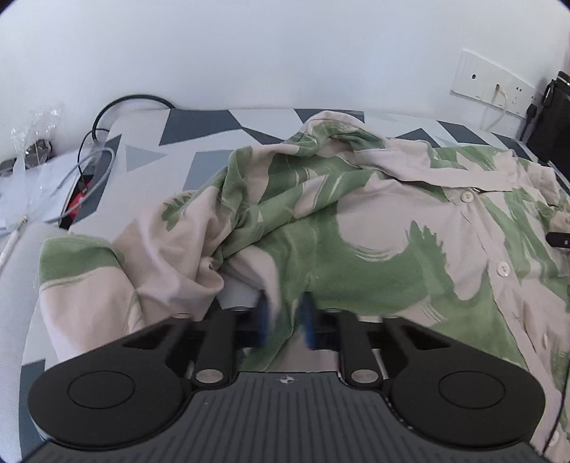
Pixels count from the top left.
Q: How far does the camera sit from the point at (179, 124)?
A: 31.1 cm
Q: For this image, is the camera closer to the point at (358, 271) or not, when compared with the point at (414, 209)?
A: yep
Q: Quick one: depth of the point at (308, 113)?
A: 34.9 cm
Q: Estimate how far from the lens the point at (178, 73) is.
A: 29.2 cm
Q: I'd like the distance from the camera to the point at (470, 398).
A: 4.3 cm
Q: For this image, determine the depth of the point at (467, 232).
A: 19.8 cm
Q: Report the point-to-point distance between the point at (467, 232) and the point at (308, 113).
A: 26.3 cm
